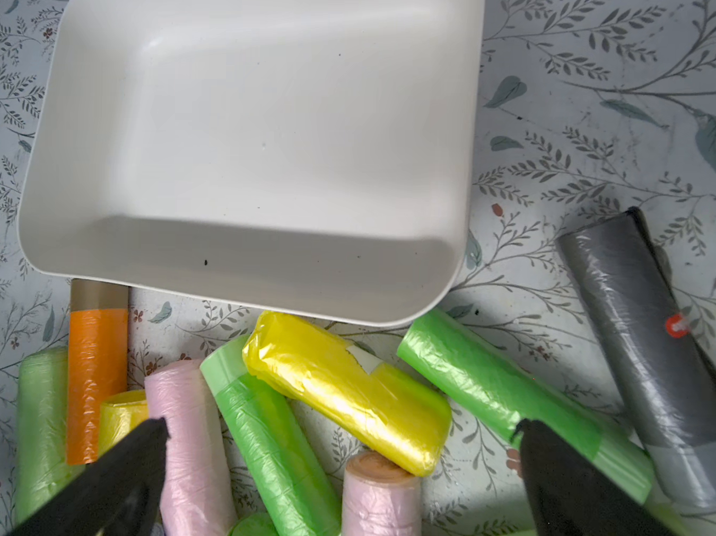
Give the depth of the green roll near (x=444, y=351) relative to the camera. Use millimeters. No need to be exact.
228
I'd like the distance from the camera to the pale pink roll near (x=381, y=520). Use millimeters. No need to be exact.
219
What is the longest measurement of the yellow roll near (x=321, y=371)? Use millimeters. No need to be exact.
142
The yellow roll near (x=321, y=371) — depth? Use millimeters. No need to be exact.
242
